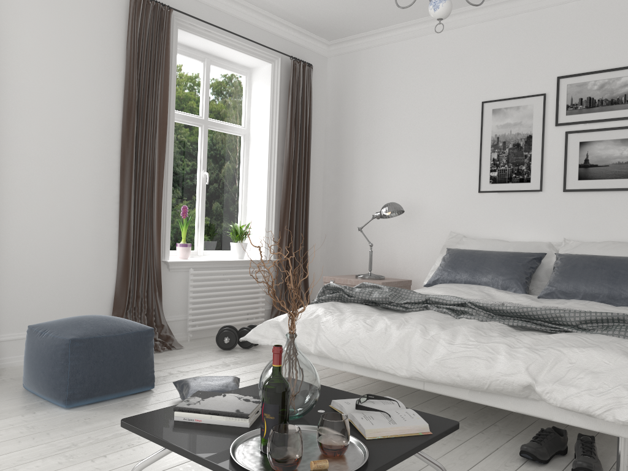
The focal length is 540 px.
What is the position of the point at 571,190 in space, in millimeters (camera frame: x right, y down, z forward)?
(2054, -360, 4341)

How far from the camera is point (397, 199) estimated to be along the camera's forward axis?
5386mm

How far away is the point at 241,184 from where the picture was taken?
5.54 meters

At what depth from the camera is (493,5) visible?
475 cm

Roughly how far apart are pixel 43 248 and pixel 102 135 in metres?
0.92

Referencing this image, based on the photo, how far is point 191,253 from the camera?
5.07 meters

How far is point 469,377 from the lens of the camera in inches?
93.4

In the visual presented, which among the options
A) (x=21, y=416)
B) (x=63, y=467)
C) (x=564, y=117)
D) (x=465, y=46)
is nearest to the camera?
(x=63, y=467)

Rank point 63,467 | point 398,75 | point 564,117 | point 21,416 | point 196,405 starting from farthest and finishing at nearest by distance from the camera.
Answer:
point 398,75 → point 564,117 → point 21,416 → point 63,467 → point 196,405

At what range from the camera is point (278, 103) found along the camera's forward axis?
541cm

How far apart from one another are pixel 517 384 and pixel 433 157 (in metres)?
3.21

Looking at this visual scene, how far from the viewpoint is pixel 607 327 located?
2.47 m

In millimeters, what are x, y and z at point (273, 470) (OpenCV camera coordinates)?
(-106, 621, 1435)

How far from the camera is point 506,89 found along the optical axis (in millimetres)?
4708

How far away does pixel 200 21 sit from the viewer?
466 centimetres

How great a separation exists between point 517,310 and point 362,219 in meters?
2.99

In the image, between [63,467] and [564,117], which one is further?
[564,117]

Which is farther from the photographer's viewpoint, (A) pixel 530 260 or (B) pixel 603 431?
(A) pixel 530 260

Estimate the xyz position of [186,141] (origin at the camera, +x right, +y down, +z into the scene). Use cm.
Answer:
(-118, -86, 502)

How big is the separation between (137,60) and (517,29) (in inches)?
124

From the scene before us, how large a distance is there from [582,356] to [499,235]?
2.61m

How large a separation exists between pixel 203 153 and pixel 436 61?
2.36 meters

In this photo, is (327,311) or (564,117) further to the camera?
(564,117)
